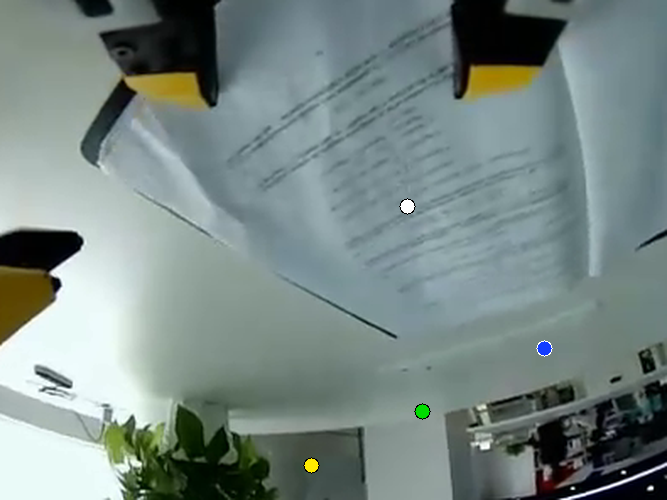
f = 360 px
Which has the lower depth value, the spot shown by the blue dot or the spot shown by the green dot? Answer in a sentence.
Of the two, the spot shown by the blue dot and the spot shown by the green dot, the one nearest the camera is the spot shown by the blue dot.
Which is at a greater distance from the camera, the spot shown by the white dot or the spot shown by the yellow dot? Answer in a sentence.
Looking at the spot shown by the white dot and the spot shown by the yellow dot, the one further back is the spot shown by the yellow dot.
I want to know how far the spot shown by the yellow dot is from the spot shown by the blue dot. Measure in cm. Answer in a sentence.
The vector from the spot shown by the yellow dot to the spot shown by the blue dot has a length of 298.8 cm.
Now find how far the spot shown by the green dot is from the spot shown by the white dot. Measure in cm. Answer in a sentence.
The distance of the spot shown by the white dot from the spot shown by the green dot is about 81.3 cm.
